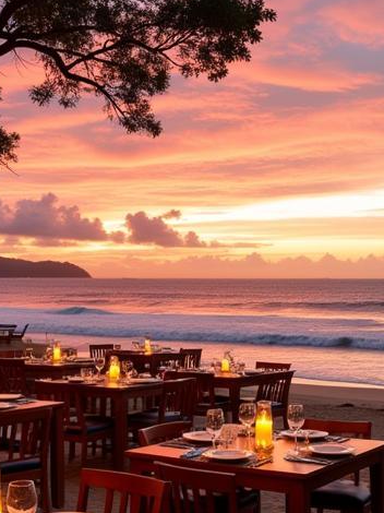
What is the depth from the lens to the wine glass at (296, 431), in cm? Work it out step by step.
Edges: (295, 403), (298, 452)
Actual size across the view ≈ 28.9 cm
Apparent size = √((298 - 295)² + (452 - 403)²) = 49 px
Focal length ≈ 750 px
Distance from the camera = focal length · actual size / apparent size = 750 · 28.9 / 49 = 442.3 cm
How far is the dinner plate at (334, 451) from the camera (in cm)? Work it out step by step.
Edges: (309, 451), (352, 448)
Actual size across the view ≈ 24.1 cm
Apparent size = √((352 - 309)² + (451 - 448)²) = 43 px
Distance from the camera = focal length · actual size / apparent size = 750 · 24.1 / 43 = 420.3 cm
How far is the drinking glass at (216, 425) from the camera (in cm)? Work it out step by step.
Edges: (215, 408), (215, 447)
Actual size across the view ≈ 23.0 cm
Apparent size = 447 - 408 = 39 px
Distance from the camera = focal length · actual size / apparent size = 750 · 23.0 / 39 = 442.3 cm
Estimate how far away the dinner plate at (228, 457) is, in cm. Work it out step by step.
Edges: (203, 453), (253, 457)
Actual size across the view ≈ 27.0 cm
Apparent size = √((253 - 203)² + (457 - 453)²) = 50 px
Distance from the camera = focal length · actual size / apparent size = 750 · 27.0 / 50 = 405.0 cm
